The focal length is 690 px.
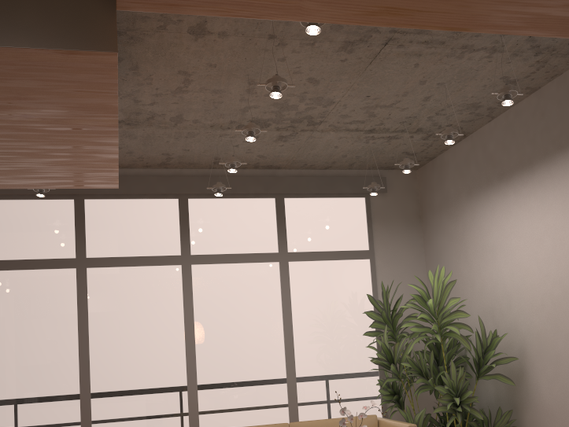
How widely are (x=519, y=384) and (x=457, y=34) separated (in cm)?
305

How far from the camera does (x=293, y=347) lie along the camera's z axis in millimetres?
7144

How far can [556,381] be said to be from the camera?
5358mm

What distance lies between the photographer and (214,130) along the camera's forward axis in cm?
616

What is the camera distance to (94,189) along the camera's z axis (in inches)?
275

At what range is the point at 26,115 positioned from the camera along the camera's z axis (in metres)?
3.38

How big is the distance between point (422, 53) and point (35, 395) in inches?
182

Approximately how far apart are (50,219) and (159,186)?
110cm

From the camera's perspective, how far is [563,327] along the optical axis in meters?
5.27

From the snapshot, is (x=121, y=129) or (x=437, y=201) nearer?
(x=121, y=129)

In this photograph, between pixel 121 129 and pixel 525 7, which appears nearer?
pixel 525 7

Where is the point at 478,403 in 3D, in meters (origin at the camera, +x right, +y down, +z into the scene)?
(1.87, 1.84, 6.54)

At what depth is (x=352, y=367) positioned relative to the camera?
285 inches

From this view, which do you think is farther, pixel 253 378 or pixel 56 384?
pixel 253 378

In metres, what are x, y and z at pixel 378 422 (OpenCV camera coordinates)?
(0.83, 1.85, 5.98)

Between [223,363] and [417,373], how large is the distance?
204 centimetres

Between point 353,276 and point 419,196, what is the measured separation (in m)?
1.23

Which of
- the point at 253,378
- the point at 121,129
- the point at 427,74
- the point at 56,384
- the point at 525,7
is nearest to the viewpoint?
the point at 525,7

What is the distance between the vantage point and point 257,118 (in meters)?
5.93

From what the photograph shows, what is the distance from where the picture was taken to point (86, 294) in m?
6.80

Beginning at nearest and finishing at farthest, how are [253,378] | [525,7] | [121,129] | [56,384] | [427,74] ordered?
[525,7], [427,74], [121,129], [56,384], [253,378]

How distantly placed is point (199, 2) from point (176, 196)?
452 centimetres

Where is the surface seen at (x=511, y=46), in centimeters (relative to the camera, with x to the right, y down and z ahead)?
(156, -113, 482)
